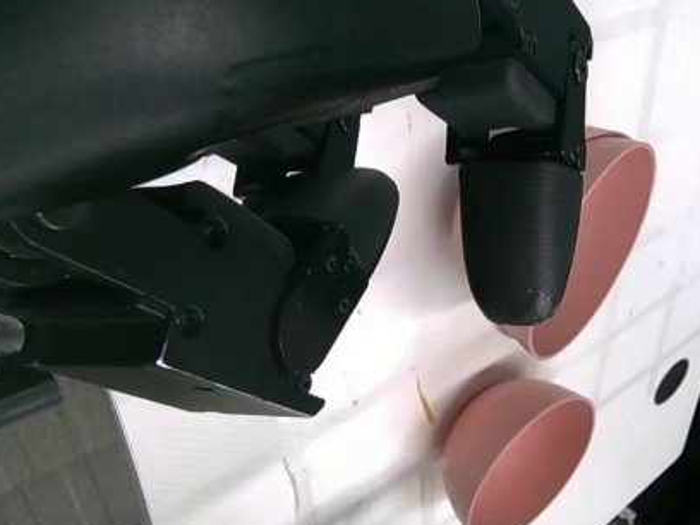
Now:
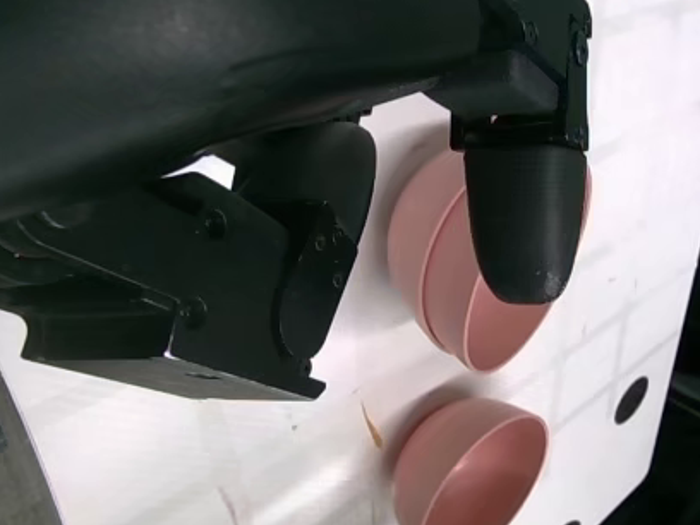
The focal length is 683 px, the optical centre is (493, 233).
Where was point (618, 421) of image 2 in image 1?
[657, 401]
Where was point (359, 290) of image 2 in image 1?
[422, 268]
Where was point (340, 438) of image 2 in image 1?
[395, 413]
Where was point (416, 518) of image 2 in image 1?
[465, 494]
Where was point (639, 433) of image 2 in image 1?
[676, 413]
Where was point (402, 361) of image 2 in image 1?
[458, 340]
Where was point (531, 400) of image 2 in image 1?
[577, 380]
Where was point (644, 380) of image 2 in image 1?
[684, 361]
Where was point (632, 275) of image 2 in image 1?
[680, 258]
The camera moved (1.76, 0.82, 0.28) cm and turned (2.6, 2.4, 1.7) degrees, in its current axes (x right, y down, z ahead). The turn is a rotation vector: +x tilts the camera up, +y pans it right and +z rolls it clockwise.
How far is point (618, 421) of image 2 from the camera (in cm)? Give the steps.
Same point in image 1: (657, 401)
Lens distortion: small
With the camera's turn undone = (657, 401) rotated by (-2.6, -2.4, -1.7) degrees = (634, 428)
Parallax in x = 634 − 618 = 16 px
Pixels from centre = 634 − 493 = 141 px
Depth = (focal length × move right − pixels from centre × move ahead) / parallax = (683 × 1.76 − 141 × 0.28) / 16 = (1202.08 − 39.48) / 16 = 1162.6 / 16 = 72.7 cm
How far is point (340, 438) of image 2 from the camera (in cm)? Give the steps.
Same point in image 1: (395, 413)
Lens distortion: small
With the camera's turn undone = (395, 413) rotated by (-2.6, -2.4, -1.7) degrees = (370, 451)
Parallax in x = 370 − 340 = 30 px
Pixels from centre = 370 − 493 = -123 px
Depth = (focal length × move right − pixels from centre × move ahead) / parallax = (683 × 1.76 − (-123) × 0.28) / 30 = (1202.08 − (-34.44)) / 30 = 1236.52 / 30 = 41.2 cm
